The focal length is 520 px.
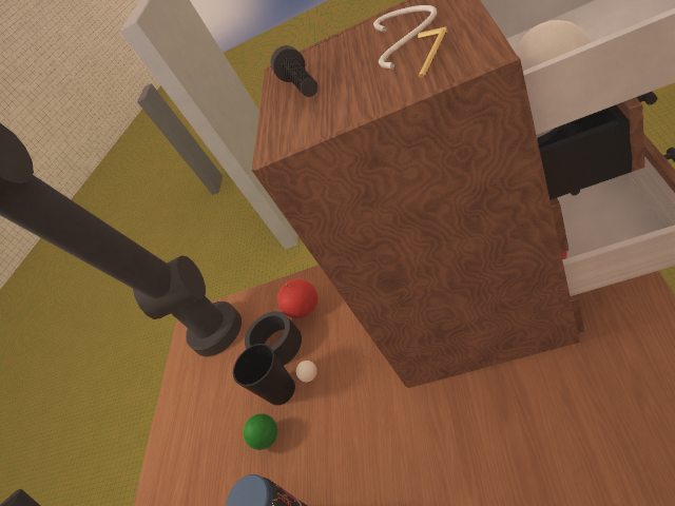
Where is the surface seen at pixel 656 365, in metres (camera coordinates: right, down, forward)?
(0.424, 0.149, 0.686)

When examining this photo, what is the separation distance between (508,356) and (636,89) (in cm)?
42.2

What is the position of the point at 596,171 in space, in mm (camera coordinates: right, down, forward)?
(274, -87, 547)

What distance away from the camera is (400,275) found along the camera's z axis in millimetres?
632

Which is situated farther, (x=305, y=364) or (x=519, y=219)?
(x=305, y=364)

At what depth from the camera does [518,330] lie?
2.373 feet

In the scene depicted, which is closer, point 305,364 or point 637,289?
point 637,289

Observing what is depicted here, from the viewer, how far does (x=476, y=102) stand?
0.471 m

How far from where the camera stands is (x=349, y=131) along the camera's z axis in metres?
0.486

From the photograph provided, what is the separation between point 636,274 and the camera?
66.8cm

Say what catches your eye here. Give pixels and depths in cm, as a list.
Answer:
- bolt (290, 66): 57.1 cm
- hex key (435, 46): 51.0 cm

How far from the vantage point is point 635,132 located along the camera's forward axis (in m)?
0.513

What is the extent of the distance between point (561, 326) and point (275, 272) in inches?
77.70

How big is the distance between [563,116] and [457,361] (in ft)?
1.321

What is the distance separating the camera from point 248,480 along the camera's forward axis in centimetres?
67.2

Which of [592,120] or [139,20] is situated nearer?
[592,120]

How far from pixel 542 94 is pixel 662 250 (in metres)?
0.300

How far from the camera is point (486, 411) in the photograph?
743mm
